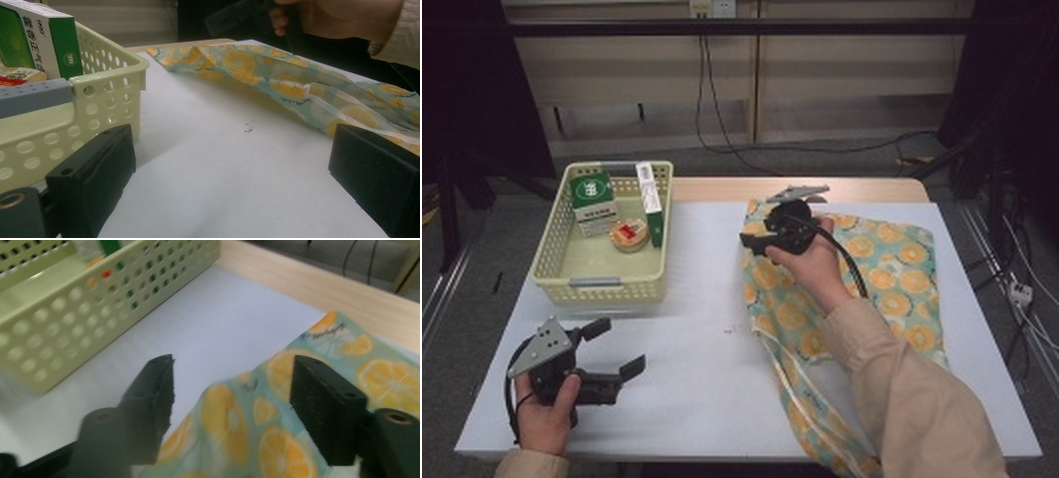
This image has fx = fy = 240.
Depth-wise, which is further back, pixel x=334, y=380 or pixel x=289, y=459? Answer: pixel x=289, y=459
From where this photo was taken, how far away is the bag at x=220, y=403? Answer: 19.7 cm
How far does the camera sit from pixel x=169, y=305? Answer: 27.7 cm
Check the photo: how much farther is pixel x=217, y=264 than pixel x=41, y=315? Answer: 17.2 cm
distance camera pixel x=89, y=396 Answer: 21.2 cm
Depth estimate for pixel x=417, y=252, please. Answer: 105.2 cm
